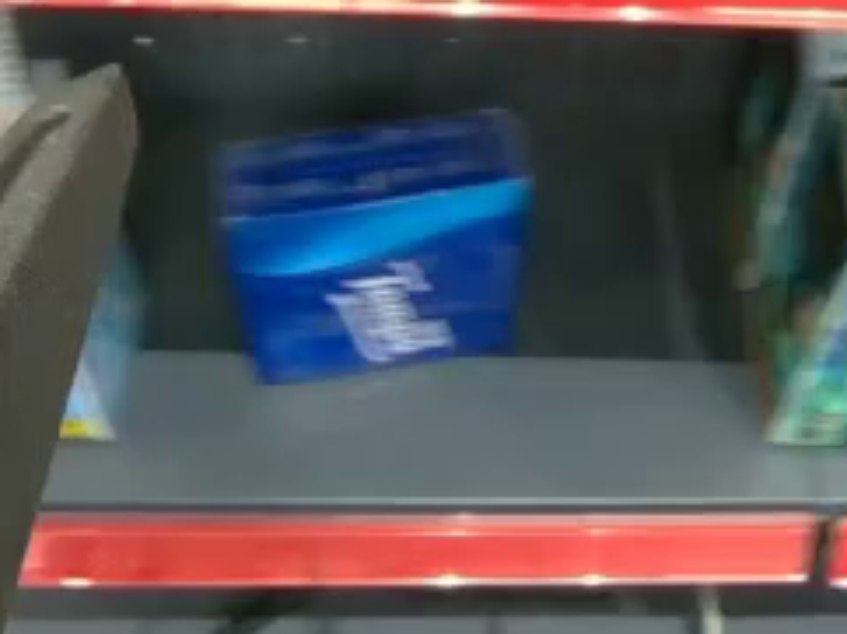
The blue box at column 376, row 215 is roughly 6 inches across.
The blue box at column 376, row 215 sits 22 inches from the camera.
